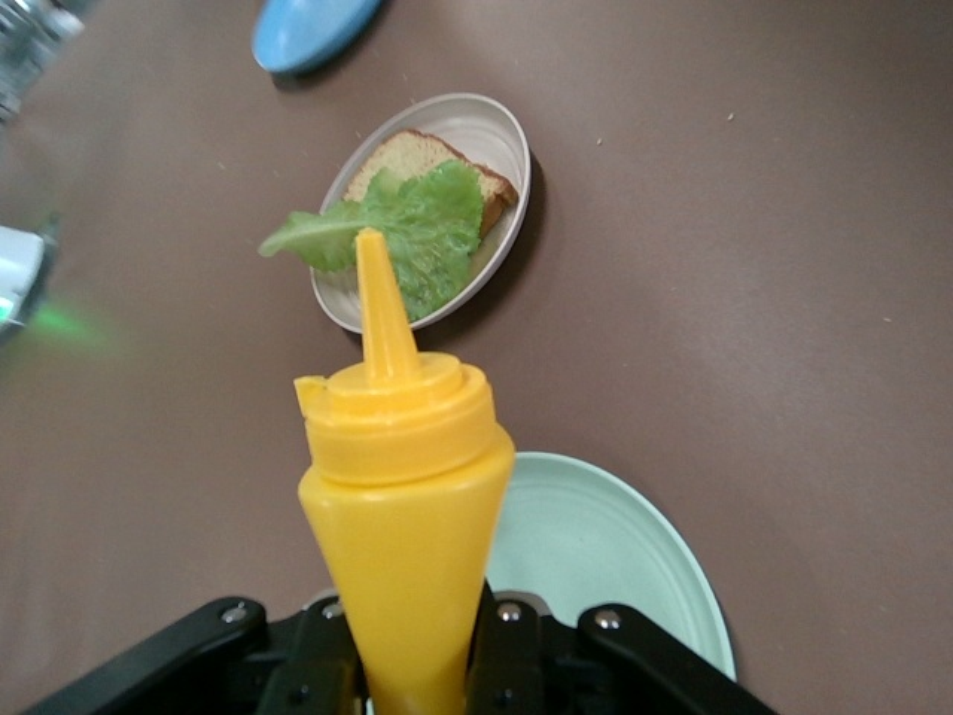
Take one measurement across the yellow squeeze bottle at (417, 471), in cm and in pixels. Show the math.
Real span ≈ 3.7 cm
Edges: (305, 476), (511, 468)
Span in pixels = √((511 - 305)² + (476 - 468)²) = 206 px
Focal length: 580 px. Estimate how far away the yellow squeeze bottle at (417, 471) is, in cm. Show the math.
Depth = focal length · real span / span in pixels = 580 · 3.7 / 206 = 10.4 cm
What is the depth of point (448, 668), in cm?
10.4
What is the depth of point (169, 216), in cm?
67.5
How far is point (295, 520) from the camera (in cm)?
41.1
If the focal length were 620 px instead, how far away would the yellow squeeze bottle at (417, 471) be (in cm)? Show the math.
Depth = focal length · real span / span in pixels = 620 · 3.7 / 206 = 11.1 cm
